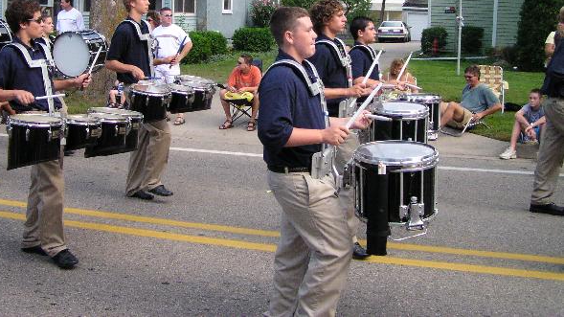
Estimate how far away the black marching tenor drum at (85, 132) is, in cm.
597.3
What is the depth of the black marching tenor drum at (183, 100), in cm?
773.8
